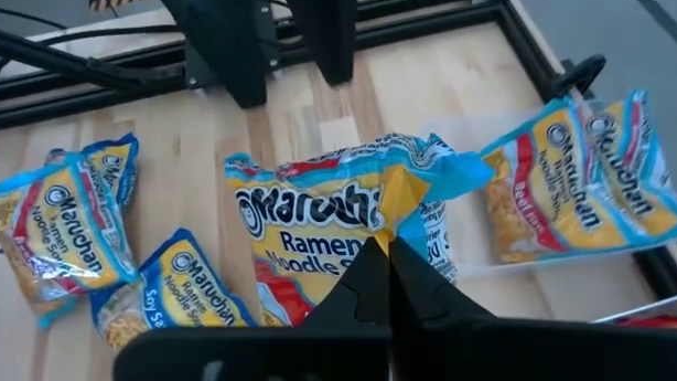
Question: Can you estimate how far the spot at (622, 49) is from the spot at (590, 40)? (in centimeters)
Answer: 12.7

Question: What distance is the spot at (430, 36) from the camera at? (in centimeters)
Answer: 48.5

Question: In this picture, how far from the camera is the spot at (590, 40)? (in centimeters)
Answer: 152.3

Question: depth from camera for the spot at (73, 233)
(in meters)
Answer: 0.324

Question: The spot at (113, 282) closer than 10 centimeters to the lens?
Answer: No

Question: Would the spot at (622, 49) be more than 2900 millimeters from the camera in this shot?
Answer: No

